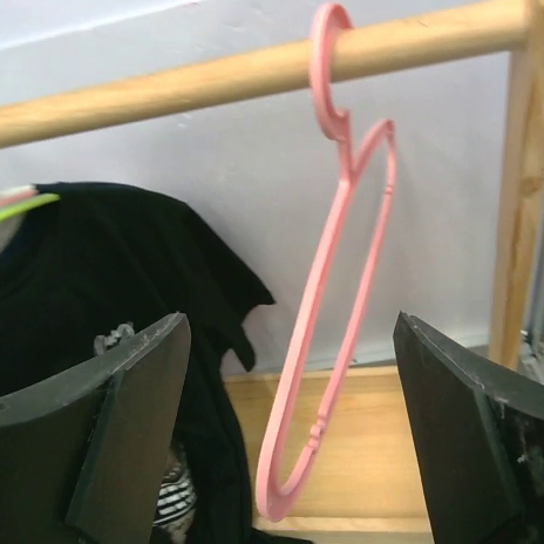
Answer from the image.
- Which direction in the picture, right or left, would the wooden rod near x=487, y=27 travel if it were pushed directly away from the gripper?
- right
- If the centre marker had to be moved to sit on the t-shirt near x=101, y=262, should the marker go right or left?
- left
